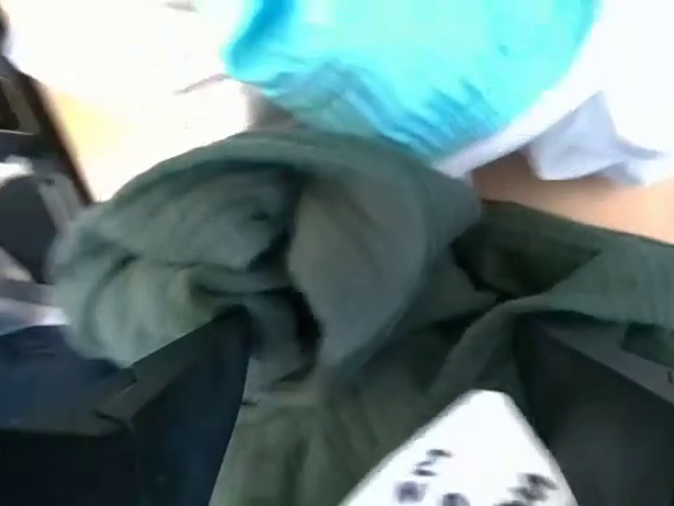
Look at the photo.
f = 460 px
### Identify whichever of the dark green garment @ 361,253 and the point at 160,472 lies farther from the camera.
That would be the dark green garment @ 361,253.

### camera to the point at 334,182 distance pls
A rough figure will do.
About 10 cm.

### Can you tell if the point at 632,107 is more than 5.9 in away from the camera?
No

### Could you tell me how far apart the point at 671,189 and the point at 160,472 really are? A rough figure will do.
~20 cm

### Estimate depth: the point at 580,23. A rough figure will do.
I'd say 10 cm.

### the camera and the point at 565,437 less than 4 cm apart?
No

